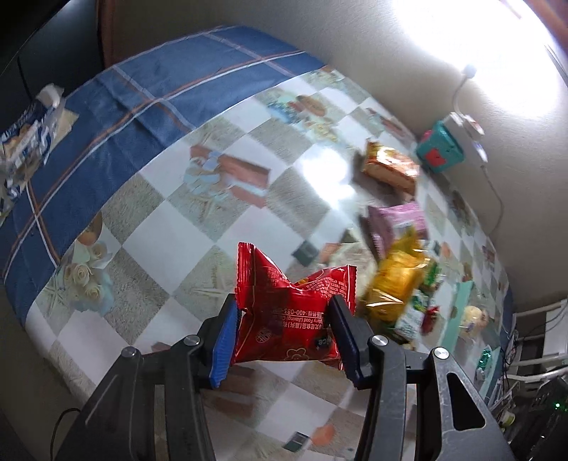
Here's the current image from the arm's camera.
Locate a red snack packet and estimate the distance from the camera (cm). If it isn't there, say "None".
(289,312), 11 centimetres
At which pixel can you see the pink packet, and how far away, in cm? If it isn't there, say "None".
(398,220), 23 centimetres
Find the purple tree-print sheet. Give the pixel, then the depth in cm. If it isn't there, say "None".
None
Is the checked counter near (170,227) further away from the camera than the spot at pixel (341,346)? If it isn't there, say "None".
Yes.
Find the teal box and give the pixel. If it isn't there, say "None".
(440,151)
